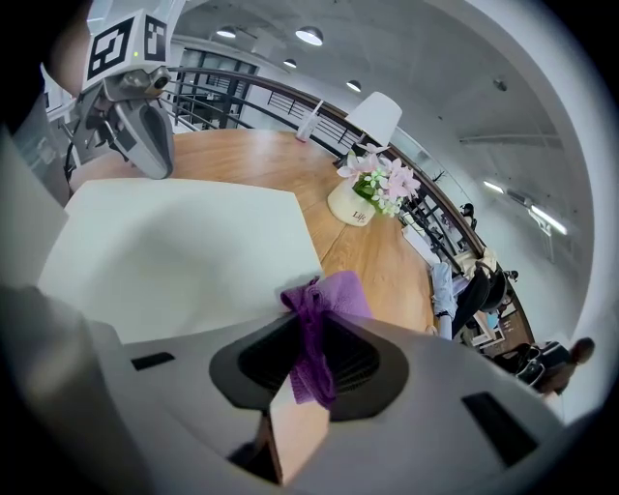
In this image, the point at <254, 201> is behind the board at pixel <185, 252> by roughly 0.075 m.
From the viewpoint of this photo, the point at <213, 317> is 0.091 m away.
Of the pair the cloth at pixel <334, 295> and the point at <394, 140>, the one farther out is the point at <394, 140>.
